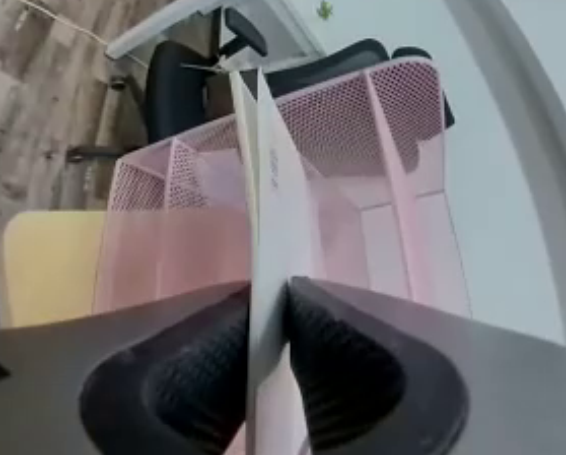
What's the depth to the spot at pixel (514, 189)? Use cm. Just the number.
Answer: 89.6
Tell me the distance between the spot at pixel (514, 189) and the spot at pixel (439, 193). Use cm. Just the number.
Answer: 73.9
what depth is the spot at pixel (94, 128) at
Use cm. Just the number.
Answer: 96.1
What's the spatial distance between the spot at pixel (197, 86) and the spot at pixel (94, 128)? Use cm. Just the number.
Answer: 44.8
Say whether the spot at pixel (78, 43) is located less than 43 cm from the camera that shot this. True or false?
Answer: false
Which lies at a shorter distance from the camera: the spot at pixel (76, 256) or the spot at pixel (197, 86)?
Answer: spot at pixel (76, 256)
